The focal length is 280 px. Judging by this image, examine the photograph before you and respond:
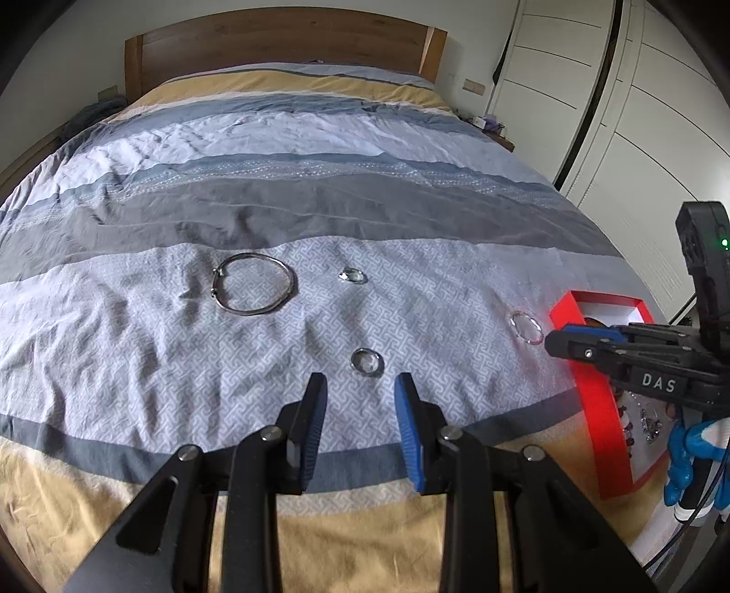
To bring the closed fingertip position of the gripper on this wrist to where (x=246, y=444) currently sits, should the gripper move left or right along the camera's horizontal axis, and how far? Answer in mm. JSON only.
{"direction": "left", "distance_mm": 35}

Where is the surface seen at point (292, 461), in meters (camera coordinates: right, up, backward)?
(-0.020, -0.046, -0.072)

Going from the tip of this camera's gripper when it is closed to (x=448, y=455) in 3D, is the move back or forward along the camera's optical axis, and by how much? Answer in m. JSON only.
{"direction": "back", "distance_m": 0.056}

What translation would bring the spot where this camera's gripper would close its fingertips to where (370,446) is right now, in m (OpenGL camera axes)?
(0.006, -0.048, -0.021)

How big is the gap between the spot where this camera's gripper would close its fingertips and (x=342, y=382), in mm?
47

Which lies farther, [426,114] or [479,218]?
[426,114]

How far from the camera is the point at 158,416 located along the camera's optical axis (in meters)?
0.129

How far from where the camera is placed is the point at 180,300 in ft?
0.608

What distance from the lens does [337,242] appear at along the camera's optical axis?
0.252 meters

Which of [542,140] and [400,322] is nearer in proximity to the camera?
[400,322]

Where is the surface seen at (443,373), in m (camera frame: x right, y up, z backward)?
(0.057, -0.047, -0.186)

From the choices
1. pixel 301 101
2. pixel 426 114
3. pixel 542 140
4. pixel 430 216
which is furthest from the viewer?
pixel 542 140

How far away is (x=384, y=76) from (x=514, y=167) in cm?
89.1

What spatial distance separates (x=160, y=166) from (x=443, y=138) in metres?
0.670

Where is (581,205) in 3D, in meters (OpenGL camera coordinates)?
(1.104, 0.511, -1.007)

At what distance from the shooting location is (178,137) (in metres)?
0.435

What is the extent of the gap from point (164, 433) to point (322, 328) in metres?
0.130

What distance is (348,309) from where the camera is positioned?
8.28 inches

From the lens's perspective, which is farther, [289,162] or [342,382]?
[289,162]

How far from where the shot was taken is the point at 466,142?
66.7 centimetres

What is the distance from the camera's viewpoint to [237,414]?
14.6 centimetres

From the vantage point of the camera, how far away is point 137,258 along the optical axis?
20.0 centimetres

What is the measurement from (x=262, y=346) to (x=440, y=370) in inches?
4.86

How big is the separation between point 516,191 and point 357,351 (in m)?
0.490

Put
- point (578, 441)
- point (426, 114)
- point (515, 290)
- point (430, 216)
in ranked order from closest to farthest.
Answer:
1. point (578, 441)
2. point (515, 290)
3. point (430, 216)
4. point (426, 114)

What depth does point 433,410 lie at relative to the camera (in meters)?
0.096

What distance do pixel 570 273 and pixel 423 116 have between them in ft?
2.785
